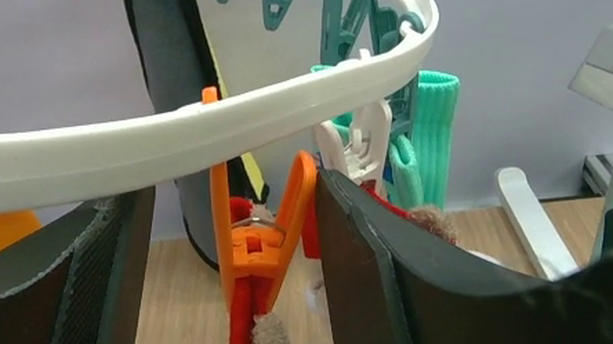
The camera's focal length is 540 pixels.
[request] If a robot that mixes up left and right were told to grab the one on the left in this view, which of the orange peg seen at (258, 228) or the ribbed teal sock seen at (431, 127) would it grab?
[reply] the ribbed teal sock
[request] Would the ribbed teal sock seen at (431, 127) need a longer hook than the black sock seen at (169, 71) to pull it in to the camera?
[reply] no
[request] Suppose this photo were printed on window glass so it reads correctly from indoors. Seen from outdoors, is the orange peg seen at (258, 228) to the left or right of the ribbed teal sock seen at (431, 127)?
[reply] right
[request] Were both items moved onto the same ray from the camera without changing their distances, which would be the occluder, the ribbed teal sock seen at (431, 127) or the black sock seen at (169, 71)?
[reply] the ribbed teal sock
